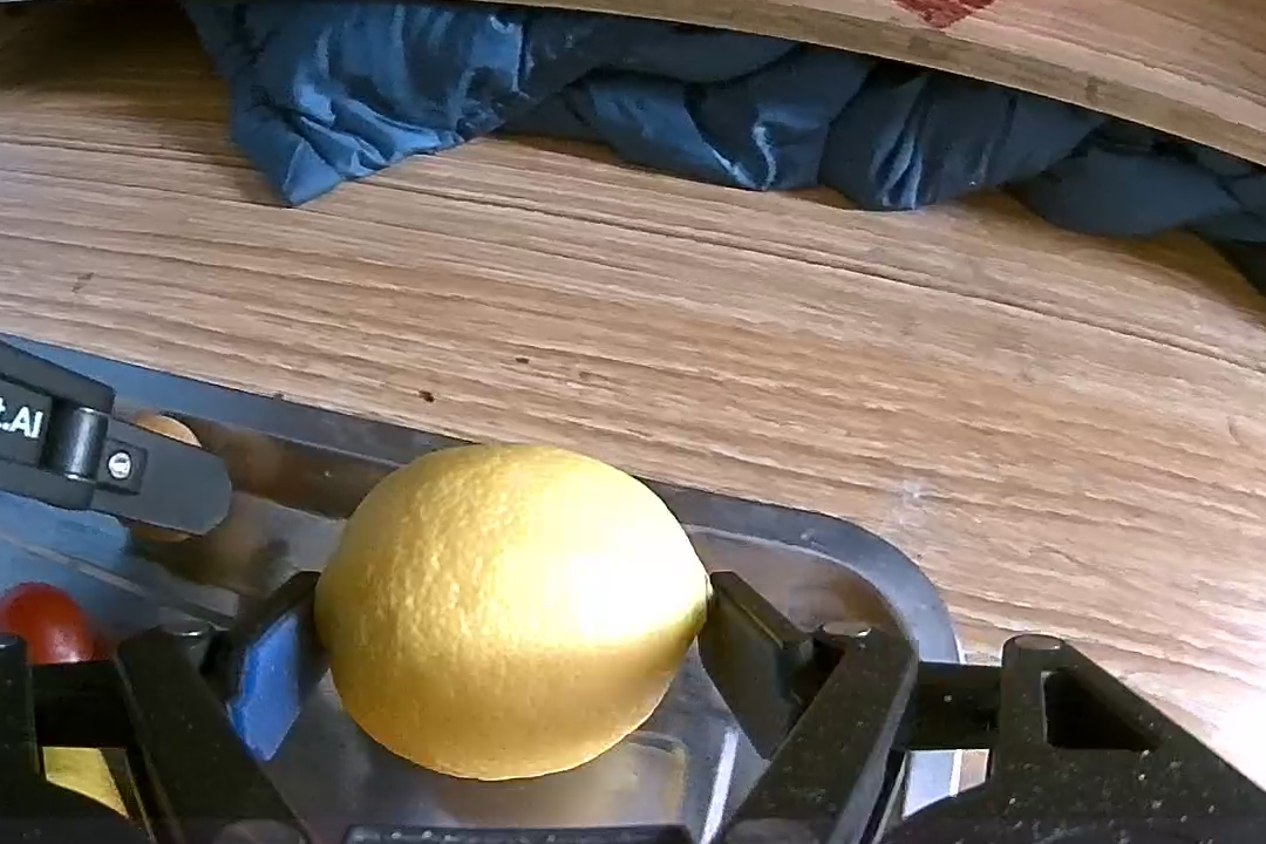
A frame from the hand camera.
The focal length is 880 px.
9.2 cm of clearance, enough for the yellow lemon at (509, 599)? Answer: yes
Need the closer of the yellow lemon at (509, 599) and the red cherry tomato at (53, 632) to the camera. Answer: the yellow lemon
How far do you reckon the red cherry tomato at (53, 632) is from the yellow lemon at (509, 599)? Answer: approximately 12.4 cm
